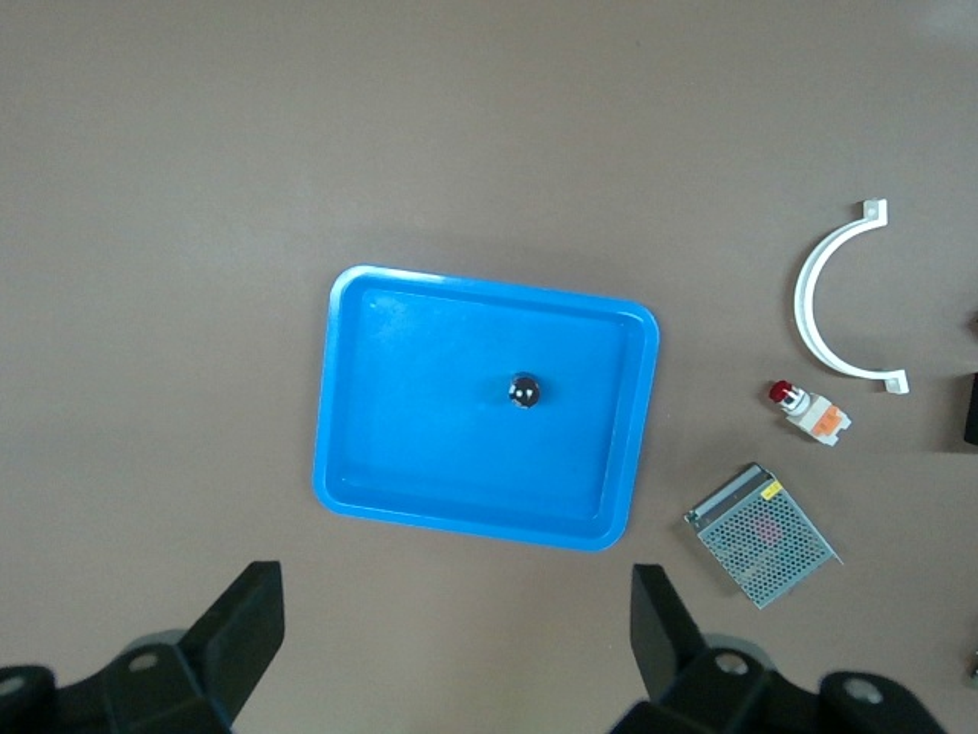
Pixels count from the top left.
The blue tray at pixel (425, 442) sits 63.9 centimetres from the camera.
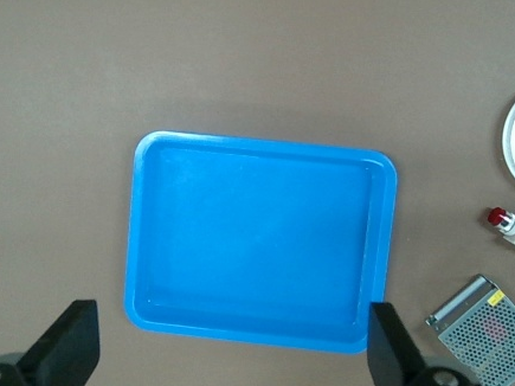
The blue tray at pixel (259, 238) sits 61.1 centimetres from the camera.
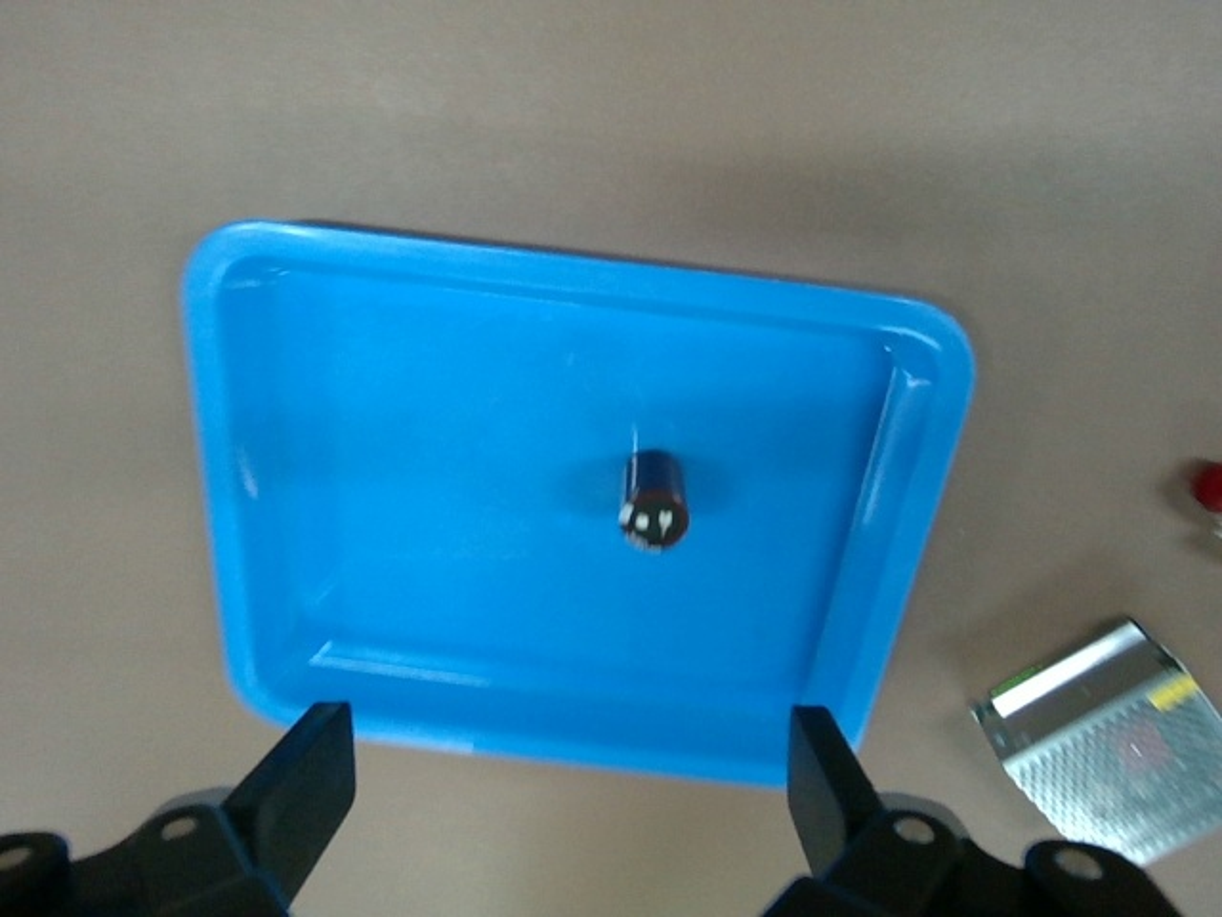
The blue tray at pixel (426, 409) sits 34.9 centimetres from the camera.
